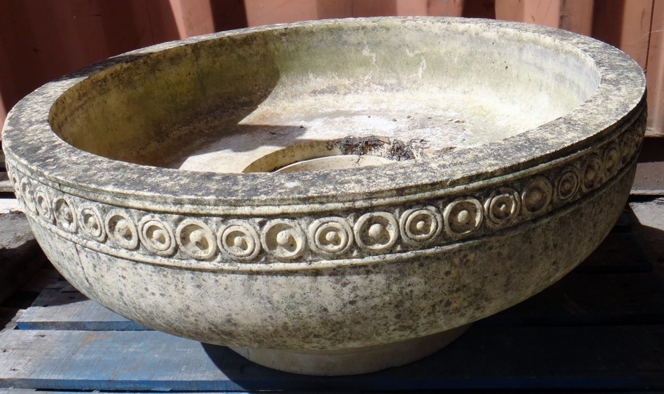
Judging from the image, the bowl foot is about 0.37 metres long.
Along the camera's viewing axis, the carved circular motif at pixel 330,236 is 1.23 metres out.
A gripper closing on the carved circular motif at pixel 330,236 needs an opening of about 0.05 metres.
